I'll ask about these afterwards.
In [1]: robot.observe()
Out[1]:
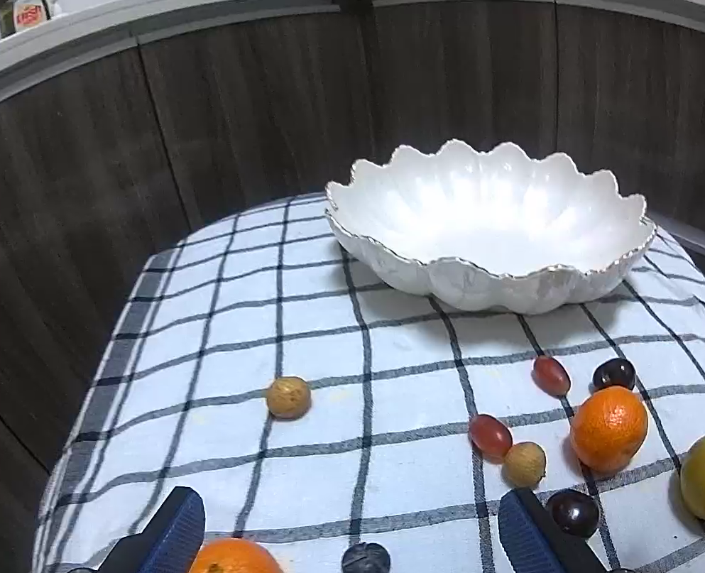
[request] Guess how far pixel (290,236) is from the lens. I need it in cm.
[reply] About 47.0 centimeters from the camera.
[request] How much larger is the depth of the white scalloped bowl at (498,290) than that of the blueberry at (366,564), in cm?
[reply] Roughly 10.3 centimeters.
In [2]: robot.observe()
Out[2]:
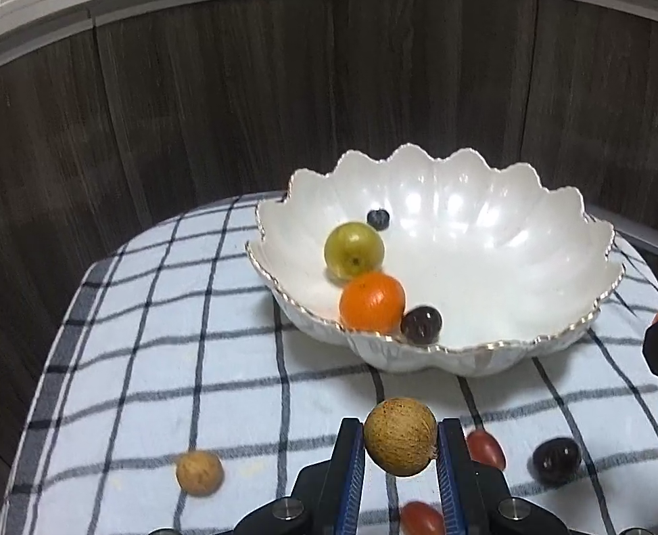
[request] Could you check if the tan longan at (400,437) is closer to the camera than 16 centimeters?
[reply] yes
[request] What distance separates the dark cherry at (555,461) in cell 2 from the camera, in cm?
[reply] Estimated at 18.0 centimeters.
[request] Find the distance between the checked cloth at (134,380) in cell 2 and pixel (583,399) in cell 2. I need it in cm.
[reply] Roughly 32.2 centimeters in a straight line.
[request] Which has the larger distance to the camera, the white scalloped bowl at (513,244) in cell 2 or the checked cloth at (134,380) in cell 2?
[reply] I think the white scalloped bowl.
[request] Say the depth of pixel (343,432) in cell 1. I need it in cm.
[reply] Roughly 24.2 centimeters from the viewpoint.
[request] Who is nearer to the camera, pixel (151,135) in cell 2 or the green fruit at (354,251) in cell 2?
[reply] The green fruit at (354,251) in cell 2 is nearer.
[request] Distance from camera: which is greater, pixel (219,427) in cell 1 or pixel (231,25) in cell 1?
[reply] Pixel (231,25) in cell 1.
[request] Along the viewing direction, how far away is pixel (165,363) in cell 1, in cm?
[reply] Somewhere near 31.3 centimeters.
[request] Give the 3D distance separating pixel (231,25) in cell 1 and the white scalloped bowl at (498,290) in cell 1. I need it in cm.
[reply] Roughly 58.5 centimeters in a straight line.
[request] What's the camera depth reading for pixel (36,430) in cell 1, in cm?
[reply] I'd estimate 49.6 centimeters.
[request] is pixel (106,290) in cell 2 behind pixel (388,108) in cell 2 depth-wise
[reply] no
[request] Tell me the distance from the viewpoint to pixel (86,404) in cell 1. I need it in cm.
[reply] Pixel (86,404) in cell 1 sits about 27.7 centimeters away.
